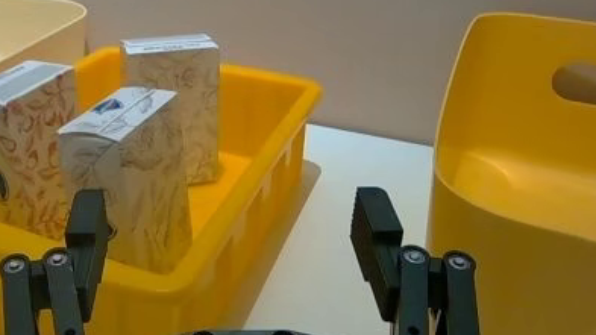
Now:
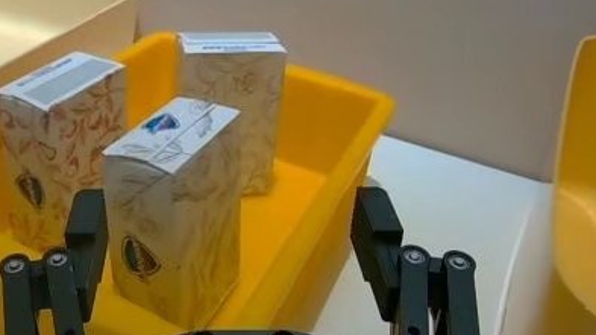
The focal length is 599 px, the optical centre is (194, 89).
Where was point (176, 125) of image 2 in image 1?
[121, 105]
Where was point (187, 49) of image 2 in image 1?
[129, 51]
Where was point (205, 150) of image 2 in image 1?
[147, 123]
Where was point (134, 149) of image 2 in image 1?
[84, 126]
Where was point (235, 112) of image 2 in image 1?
[173, 93]
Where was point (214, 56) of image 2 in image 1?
[154, 56]
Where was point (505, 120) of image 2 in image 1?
[424, 99]
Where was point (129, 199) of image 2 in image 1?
[84, 171]
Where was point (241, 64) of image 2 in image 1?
[179, 61]
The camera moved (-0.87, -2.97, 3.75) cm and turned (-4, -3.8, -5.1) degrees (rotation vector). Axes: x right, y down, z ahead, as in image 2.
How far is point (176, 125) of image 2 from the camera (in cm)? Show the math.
In image 1: (121, 105)
Lens distortion: small
With the camera's turn undone = (121, 105) rotated by (4, 3.8, 5.1) degrees = (162, 58)
Disparity in y = 58 - 125 = -67 px
Pixels from centre = 58 - 89 = -31 px
Depth = (focal length * move down - pixels from centre * move ahead) / disparity = (599 * (-2.97) - (-31) * 3.75) / (-67) = (-1779.03 - (-116.25)) / (-67) = -1662.78 / (-67) = 24.8 cm
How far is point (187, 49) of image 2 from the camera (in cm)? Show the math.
In image 1: (129, 51)
Lens distortion: small
With the camera's turn undone = (129, 51) rotated by (4, 3.8, 5.1) degrees = (174, 5)
Disparity in y = 5 - 49 = -44 px
Pixels from centre = 5 - 89 = -84 px
Depth = (focal length * move down - pixels from centre * move ahead) / disparity = (599 * (-2.97) - (-84) * 3.75) / (-44) = (-1779.03 - (-315)) / (-44) = -1464.03 / (-44) = 33.3 cm
